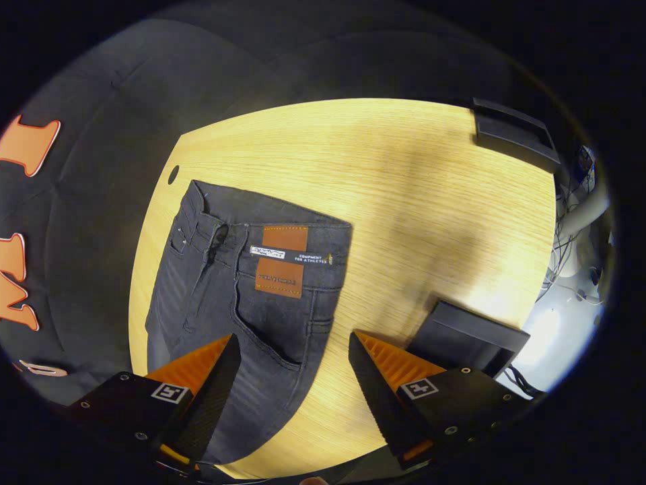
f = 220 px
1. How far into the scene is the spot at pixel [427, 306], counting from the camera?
129 mm
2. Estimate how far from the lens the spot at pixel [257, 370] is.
168 mm
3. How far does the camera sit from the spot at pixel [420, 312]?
131 mm
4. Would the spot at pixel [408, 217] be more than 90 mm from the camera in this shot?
Yep
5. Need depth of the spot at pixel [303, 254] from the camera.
176 mm
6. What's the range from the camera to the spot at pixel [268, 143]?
239 mm
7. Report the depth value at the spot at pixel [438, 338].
114 mm
